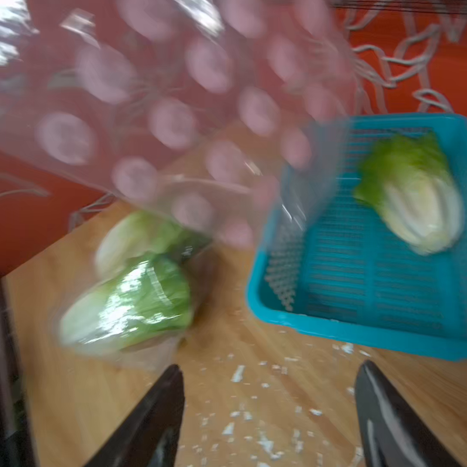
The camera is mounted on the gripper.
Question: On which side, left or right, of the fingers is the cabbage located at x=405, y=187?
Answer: Right

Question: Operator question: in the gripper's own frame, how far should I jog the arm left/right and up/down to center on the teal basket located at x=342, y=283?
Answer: Right by 98 mm and down by 180 mm

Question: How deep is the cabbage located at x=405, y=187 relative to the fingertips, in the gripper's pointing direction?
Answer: ~309 mm

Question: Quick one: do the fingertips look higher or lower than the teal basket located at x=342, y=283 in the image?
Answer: Lower

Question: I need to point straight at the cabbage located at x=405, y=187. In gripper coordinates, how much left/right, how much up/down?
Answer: Right by 180 mm and down by 58 mm

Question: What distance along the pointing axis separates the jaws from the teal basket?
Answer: ~267 mm

